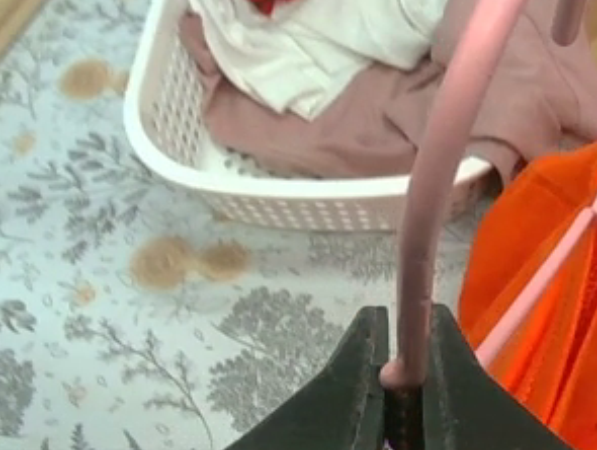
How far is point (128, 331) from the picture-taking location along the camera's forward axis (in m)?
0.511

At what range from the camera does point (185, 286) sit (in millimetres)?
519

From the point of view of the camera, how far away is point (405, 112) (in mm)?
521

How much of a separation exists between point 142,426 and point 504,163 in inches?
10.08

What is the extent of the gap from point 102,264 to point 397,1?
263 millimetres

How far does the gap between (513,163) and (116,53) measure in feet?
1.137

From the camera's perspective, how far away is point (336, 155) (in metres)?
0.519

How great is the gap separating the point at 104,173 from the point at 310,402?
0.504 metres

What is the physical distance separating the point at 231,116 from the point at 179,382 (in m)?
0.188

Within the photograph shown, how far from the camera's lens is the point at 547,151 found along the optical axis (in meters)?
0.440

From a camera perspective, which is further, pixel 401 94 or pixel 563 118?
pixel 401 94

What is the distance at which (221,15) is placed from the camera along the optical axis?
0.558 m

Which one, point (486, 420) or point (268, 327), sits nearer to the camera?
point (486, 420)

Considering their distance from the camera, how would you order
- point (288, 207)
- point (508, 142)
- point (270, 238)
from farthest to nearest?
point (270, 238), point (288, 207), point (508, 142)

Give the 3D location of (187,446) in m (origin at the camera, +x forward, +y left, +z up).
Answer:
(0.464, 0.062, -0.126)

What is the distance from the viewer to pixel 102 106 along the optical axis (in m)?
0.613

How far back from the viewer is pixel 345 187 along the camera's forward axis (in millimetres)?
428

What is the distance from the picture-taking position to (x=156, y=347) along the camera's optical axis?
1.643 ft

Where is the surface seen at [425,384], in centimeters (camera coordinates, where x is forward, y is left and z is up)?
(10.1, -1.6, -2.0)

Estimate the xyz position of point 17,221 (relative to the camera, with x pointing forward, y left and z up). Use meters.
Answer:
(0.571, 0.188, 0.002)

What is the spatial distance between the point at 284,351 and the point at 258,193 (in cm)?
10.4

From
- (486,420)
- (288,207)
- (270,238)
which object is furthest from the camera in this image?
(270,238)
